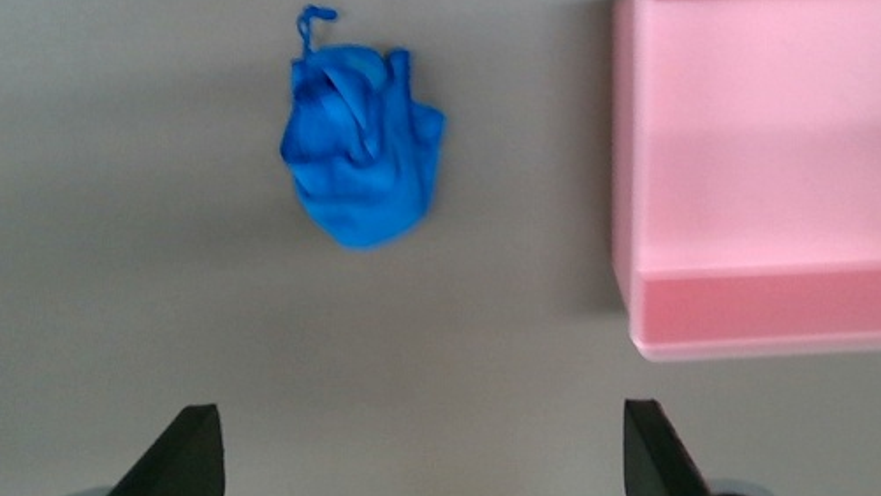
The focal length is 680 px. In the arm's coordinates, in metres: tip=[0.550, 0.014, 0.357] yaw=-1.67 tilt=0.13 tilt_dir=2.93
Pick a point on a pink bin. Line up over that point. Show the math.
Pink bin: at (816, 312)
Going straight down, the gripper lands at: (455, 129)
Gap right in the picture ≈ 0.255 m
Gap up in the picture ≈ -0.122 m
Picture right, in the arm's axes = (cos(yaw), sin(yaw)) = (cos(-1.67), sin(-1.67)) = (-0.099, -0.995)
Picture up, in the arm's axes = (-sin(yaw), cos(yaw)) = (0.995, -0.099)
Move = gap right * picture right + gap up * picture up = 0.255 * (-0.099, -0.995) + (-0.122) * (0.995, -0.099) = (-0.147, -0.242) m
Goal = tip + move = (0.550, 0.014) + (-0.147, -0.242) = (0.403, -0.228) m
Length of the move = sqrt((-0.147)^2 + (-0.242)^2) = 0.283 m
Already lined up (within 0.02 m)? 0.283 >= 0.02, so no
